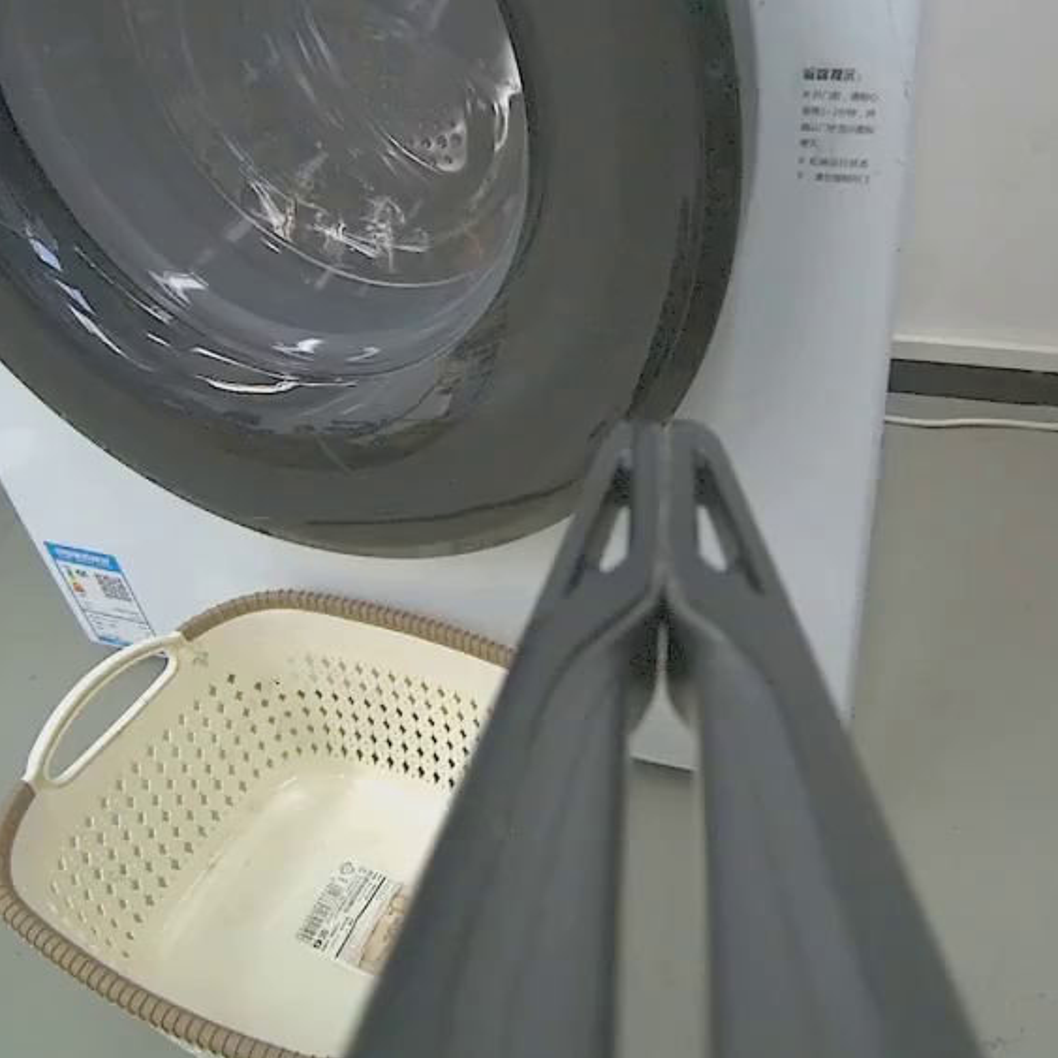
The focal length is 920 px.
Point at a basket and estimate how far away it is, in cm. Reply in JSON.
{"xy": [205, 861], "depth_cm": 61.6}
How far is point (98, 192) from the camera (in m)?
0.518
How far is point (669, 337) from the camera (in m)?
0.387
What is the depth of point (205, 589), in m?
0.671
